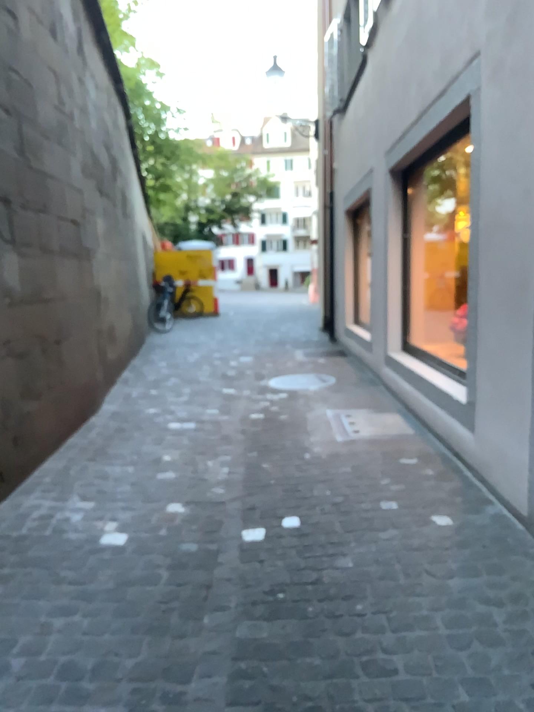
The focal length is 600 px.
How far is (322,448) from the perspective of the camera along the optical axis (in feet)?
13.0

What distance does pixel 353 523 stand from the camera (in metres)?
2.81

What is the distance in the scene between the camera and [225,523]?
290 centimetres

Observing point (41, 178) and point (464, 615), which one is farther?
point (41, 178)

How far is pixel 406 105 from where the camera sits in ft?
15.1

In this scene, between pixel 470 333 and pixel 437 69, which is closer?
pixel 470 333

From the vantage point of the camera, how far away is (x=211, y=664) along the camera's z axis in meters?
1.89

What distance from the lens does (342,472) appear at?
3475 millimetres

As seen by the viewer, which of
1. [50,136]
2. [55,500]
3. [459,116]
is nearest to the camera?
[55,500]

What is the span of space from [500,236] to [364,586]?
1.70 metres

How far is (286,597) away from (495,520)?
1.09 metres

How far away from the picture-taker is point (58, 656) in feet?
6.32

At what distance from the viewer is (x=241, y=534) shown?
9.08 feet

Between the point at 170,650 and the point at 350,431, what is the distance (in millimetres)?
2549

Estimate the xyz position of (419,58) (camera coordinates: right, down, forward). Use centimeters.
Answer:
(106, -200, 415)

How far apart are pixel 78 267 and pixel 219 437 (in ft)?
6.01

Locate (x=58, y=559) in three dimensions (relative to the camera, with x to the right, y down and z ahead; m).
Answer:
(-0.88, 0.89, 2.55)

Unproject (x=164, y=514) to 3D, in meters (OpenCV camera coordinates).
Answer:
(-0.51, 0.83, 3.00)

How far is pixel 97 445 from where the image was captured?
4.06 metres

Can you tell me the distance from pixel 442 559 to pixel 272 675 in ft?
3.03

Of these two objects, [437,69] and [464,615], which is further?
[437,69]

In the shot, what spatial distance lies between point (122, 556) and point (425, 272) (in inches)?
124

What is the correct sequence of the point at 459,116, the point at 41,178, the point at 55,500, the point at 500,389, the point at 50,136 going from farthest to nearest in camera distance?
the point at 50,136, the point at 41,178, the point at 459,116, the point at 55,500, the point at 500,389
